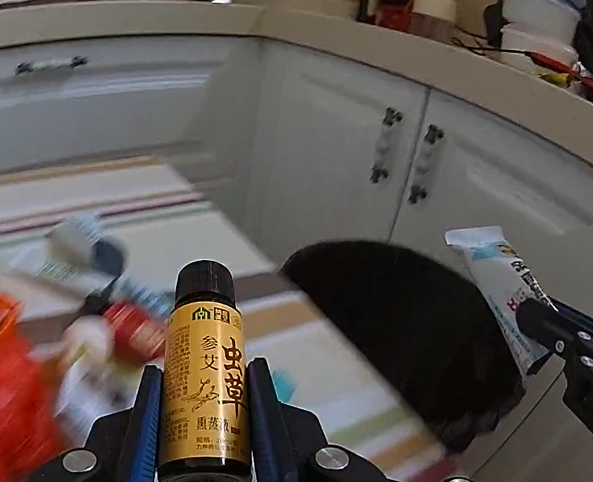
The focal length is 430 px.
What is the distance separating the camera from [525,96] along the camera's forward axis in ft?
1.414

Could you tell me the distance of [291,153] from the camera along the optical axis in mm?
835

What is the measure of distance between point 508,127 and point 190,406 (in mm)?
523

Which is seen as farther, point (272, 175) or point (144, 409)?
point (272, 175)

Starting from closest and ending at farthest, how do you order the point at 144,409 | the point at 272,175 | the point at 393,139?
the point at 144,409, the point at 393,139, the point at 272,175

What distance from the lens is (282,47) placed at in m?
0.780

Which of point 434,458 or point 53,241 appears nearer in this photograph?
point 434,458

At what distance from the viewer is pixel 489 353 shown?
446 mm

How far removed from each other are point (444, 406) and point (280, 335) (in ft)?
1.053

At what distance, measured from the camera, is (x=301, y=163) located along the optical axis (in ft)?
2.682

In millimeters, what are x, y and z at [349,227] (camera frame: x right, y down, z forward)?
(94, -23, 755)

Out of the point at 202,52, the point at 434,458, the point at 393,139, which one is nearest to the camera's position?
the point at 434,458

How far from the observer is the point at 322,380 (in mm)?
236

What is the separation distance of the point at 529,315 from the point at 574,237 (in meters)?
0.333

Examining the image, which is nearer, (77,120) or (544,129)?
(544,129)

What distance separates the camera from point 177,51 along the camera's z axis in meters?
0.715

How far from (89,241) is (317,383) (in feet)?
0.548

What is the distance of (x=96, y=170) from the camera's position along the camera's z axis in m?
0.426

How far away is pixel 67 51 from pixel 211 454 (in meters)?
0.711

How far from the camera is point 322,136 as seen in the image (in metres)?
0.758

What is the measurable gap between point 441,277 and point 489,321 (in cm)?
8.4

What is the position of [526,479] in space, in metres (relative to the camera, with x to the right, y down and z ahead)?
(0.368, 0.338, 0.512)

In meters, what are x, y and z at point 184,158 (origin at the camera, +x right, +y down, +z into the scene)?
(-0.223, -0.169, 0.849)
